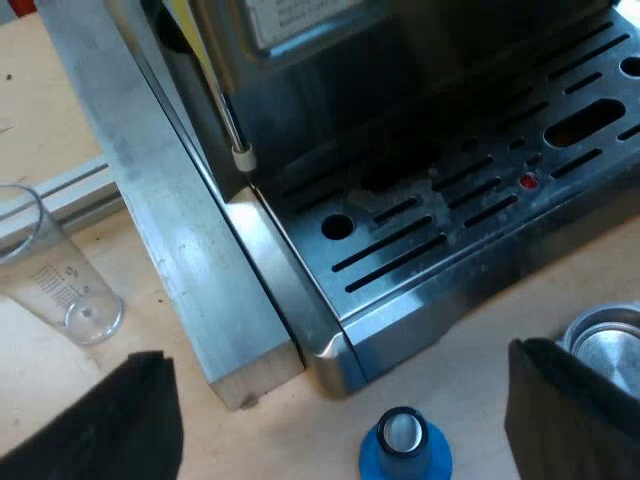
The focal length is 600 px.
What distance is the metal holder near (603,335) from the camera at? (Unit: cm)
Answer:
34.1 cm
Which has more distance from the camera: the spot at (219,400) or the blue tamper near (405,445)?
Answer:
the spot at (219,400)
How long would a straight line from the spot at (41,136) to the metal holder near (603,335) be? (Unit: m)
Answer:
0.446 m
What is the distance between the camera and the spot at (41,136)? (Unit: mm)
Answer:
504 mm
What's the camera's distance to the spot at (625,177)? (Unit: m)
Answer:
0.354 m
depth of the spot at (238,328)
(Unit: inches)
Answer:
13.3 in
